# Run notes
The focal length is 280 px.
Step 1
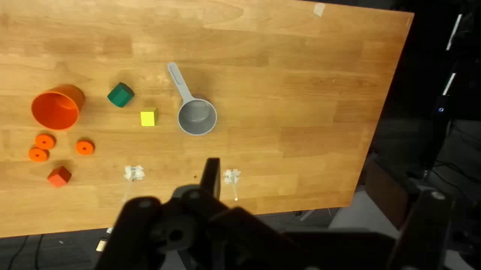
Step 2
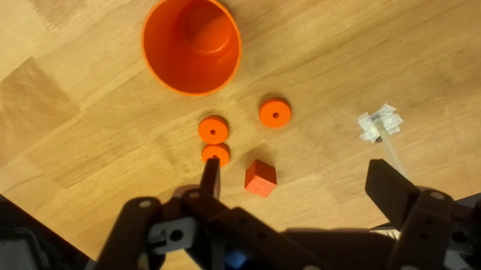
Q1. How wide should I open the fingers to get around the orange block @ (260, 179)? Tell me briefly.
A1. About 1.7 inches, judging by the image.

